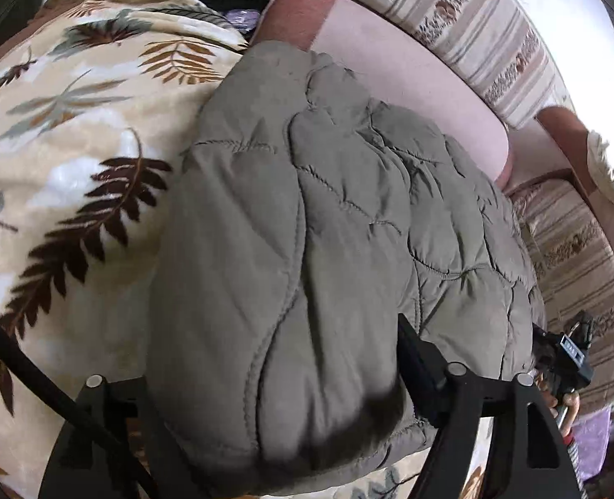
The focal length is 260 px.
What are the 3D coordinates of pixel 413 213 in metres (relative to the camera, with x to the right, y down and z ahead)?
(0.065, -0.022, 0.146)

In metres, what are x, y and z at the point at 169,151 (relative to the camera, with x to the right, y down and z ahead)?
(-0.117, -0.083, 0.183)

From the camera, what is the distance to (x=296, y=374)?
6.8cm

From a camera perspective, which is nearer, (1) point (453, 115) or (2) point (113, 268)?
(2) point (113, 268)

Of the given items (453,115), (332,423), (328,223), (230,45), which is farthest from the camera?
(453,115)

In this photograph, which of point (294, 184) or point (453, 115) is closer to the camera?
point (294, 184)

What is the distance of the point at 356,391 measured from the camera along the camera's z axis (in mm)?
73

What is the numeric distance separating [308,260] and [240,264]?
23 mm

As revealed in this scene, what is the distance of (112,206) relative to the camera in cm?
13.9

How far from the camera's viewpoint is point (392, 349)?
0.274ft

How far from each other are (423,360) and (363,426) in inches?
1.21

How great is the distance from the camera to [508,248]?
197 millimetres

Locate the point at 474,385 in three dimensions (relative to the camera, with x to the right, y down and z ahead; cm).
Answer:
(5.3, 4.3, 6.0)

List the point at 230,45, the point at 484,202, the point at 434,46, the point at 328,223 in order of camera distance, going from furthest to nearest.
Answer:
1. the point at 434,46
2. the point at 230,45
3. the point at 484,202
4. the point at 328,223

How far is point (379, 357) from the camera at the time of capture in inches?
3.12

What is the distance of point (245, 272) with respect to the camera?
0.07 metres

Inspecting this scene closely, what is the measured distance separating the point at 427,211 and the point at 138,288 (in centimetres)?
19.0

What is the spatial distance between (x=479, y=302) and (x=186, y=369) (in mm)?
168

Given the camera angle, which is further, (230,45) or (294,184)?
(230,45)

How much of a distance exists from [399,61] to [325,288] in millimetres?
514

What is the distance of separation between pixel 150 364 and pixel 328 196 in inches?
3.64

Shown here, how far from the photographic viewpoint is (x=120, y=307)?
0.12m

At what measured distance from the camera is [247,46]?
331 mm
